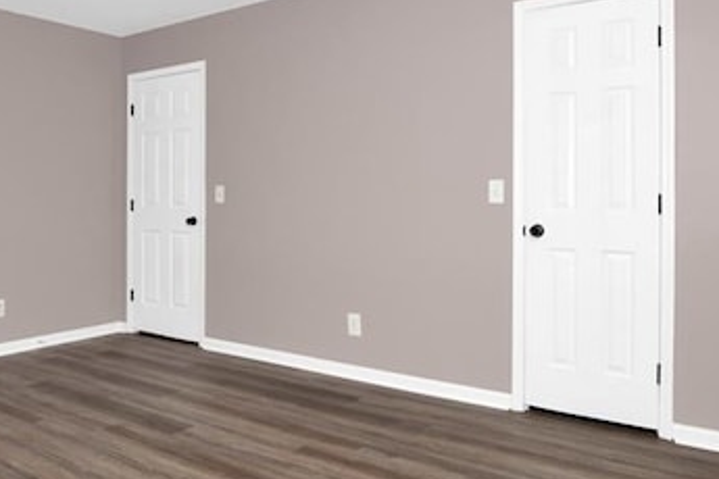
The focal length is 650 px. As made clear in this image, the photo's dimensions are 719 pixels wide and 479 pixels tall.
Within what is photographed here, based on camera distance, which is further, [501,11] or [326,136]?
[326,136]

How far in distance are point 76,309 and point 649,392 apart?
4018 millimetres

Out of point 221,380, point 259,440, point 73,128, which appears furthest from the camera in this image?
point 73,128

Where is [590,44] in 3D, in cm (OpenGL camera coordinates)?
(114, 99, -341)

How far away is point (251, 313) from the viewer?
15.3 ft

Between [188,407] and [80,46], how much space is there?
315cm

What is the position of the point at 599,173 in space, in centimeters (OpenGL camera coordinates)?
(117, 34, -344)

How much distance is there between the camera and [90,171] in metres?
5.13

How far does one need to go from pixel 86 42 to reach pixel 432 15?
2.92 metres

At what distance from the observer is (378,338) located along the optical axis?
413 cm

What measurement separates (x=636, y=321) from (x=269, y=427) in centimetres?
186

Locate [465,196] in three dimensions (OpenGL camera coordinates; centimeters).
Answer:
(58, 25, -379)

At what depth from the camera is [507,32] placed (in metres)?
3.60

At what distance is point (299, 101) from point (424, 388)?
2010 millimetres

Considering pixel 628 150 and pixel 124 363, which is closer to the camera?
pixel 628 150

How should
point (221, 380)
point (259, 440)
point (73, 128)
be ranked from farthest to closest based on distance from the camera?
1. point (73, 128)
2. point (221, 380)
3. point (259, 440)

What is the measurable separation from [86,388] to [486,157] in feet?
8.86

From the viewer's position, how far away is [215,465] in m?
2.82

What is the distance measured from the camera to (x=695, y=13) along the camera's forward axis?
3154mm

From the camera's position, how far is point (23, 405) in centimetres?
348

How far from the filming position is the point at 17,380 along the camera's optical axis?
393 cm

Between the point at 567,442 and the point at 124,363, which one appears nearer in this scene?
the point at 567,442

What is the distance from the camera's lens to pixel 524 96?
3.59 metres
